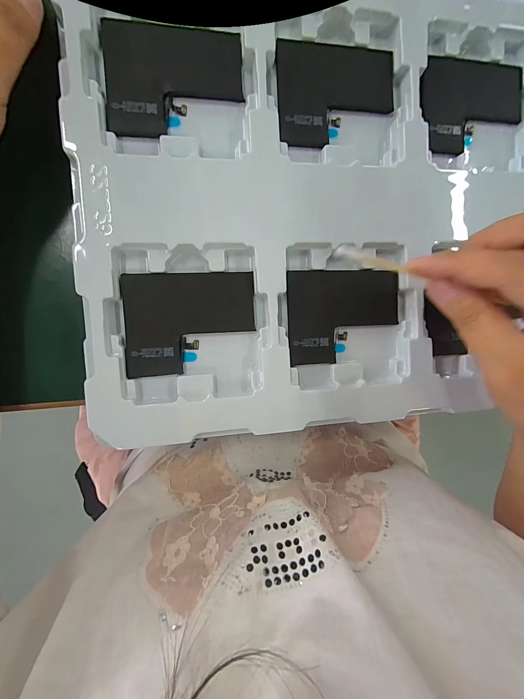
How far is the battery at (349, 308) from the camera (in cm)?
19.3
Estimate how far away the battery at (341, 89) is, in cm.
18.5
